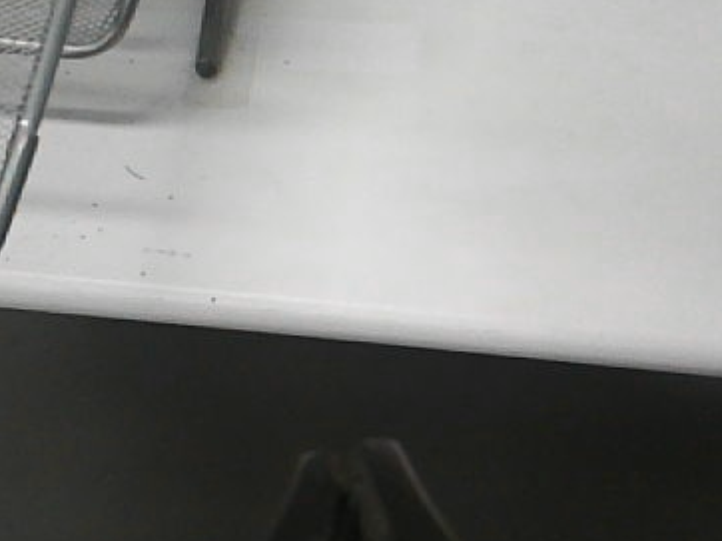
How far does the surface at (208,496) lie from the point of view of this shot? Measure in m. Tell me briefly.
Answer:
The depth of the surface at (208,496) is 1.114 meters.
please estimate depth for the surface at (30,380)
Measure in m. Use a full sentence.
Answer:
The camera is separated from the surface at (30,380) by 1.178 meters.
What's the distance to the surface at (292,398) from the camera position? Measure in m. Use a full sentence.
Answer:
The surface at (292,398) lies at roughly 1.150 meters from the camera.
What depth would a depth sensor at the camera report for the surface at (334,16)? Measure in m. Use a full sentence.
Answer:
From where the picture was taken, the surface at (334,16) is about 0.465 meters away.
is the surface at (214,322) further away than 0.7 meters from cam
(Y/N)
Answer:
N
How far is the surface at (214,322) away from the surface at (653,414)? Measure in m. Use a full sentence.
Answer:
The actual distance between the surface at (214,322) and the surface at (653,414) is close to 0.834 meters.
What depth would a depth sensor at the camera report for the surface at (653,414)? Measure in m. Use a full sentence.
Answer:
Seen from the camera, the surface at (653,414) lies at a depth of 1.129 meters.
